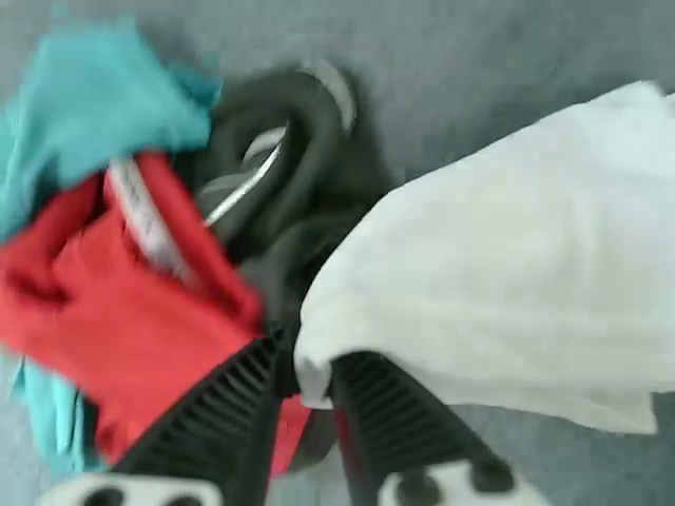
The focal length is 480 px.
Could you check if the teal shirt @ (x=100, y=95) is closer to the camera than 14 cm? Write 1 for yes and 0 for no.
0
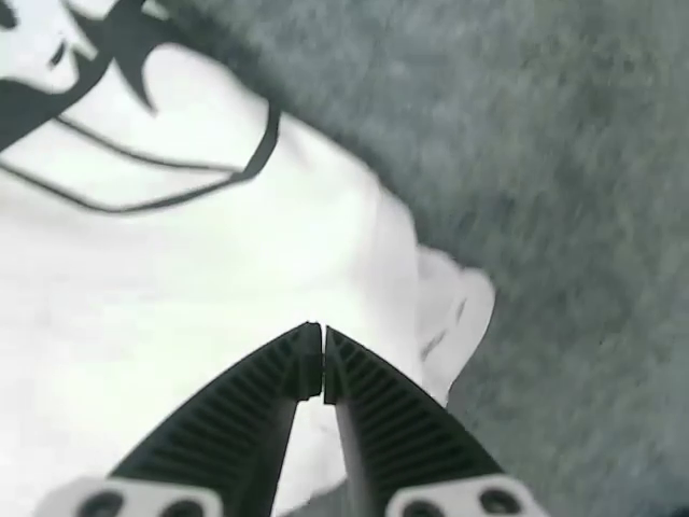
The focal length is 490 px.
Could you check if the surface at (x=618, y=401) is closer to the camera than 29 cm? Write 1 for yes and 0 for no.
1
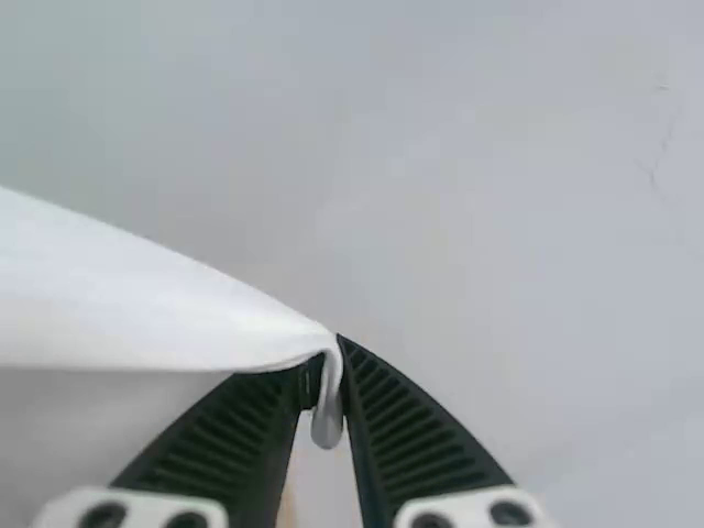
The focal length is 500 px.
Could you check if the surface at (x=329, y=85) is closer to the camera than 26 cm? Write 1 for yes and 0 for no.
0
